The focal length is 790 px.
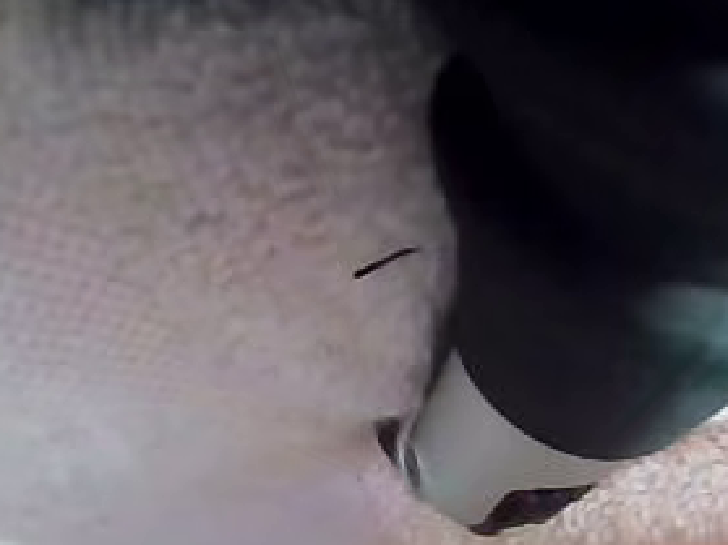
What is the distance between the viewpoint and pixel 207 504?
0.144 meters

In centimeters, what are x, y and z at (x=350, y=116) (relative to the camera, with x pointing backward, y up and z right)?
(-9.7, 1.9, -0.1)

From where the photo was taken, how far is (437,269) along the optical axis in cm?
8.3

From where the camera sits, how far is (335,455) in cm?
13.2

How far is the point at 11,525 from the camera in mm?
151

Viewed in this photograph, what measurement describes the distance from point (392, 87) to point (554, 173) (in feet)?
0.173

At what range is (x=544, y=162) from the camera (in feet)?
0.159

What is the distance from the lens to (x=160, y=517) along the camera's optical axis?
0.148m

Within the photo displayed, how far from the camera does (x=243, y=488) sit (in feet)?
0.461

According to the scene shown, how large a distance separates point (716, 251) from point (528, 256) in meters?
0.014

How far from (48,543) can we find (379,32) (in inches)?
4.49

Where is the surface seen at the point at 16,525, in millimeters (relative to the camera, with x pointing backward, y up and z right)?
(-151, -47, -63)

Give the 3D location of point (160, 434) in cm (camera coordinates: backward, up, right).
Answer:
(-13.5, -2.7, -3.3)

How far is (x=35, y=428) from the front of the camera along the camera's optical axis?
0.448ft

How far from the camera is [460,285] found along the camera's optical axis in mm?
85
